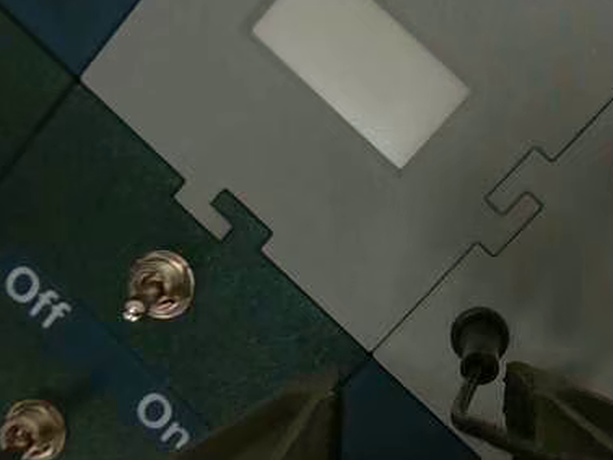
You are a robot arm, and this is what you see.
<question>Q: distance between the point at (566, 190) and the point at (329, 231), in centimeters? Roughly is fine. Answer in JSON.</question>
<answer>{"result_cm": 6}</answer>
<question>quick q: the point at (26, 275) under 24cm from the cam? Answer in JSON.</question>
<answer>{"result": true}</answer>
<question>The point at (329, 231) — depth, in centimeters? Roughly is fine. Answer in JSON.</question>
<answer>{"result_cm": 17}</answer>
